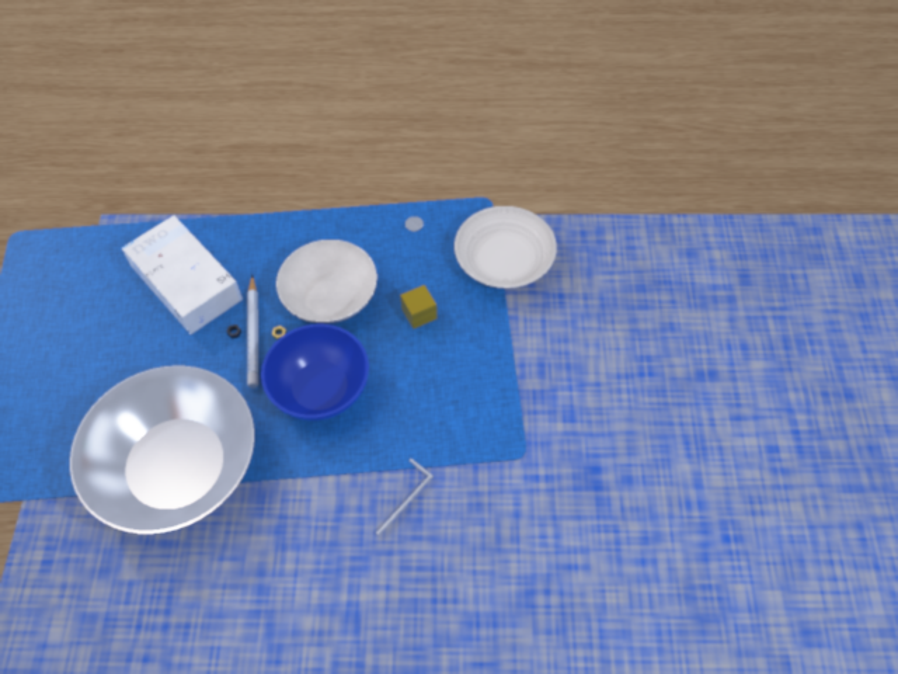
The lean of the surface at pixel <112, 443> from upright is 49°.
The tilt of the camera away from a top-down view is 32°.
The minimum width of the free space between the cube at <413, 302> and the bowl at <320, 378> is 6.2 centimeters.
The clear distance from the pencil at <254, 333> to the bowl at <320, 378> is 1.9 centimeters.
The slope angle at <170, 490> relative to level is 0°.
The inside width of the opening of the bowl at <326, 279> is 10.1 centimeters.
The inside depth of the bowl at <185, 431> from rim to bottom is 4.0 centimeters.
